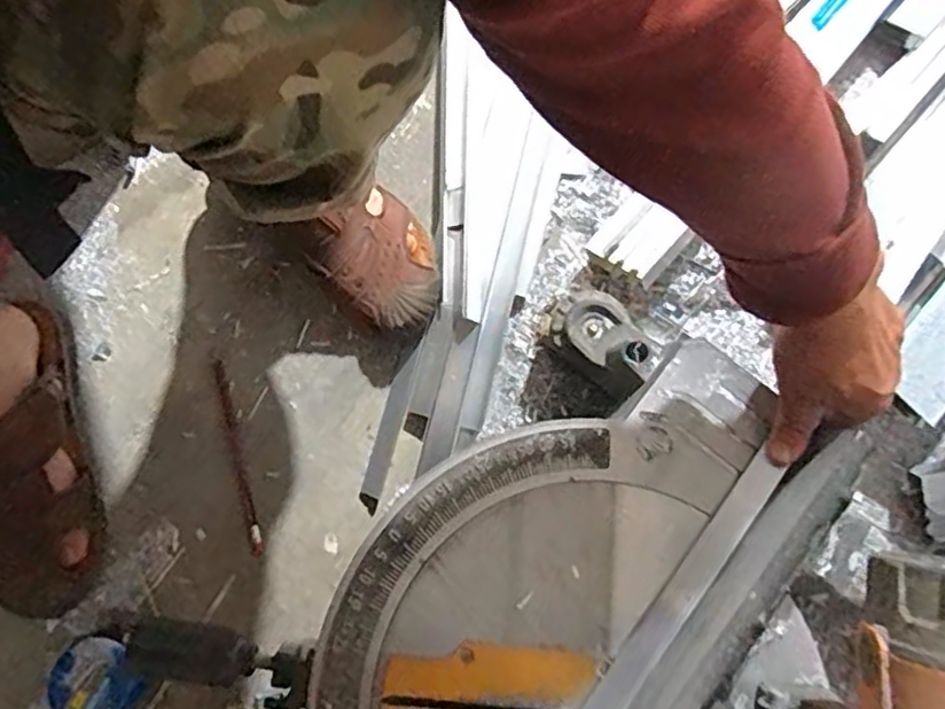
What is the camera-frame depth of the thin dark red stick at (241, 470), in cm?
62.7
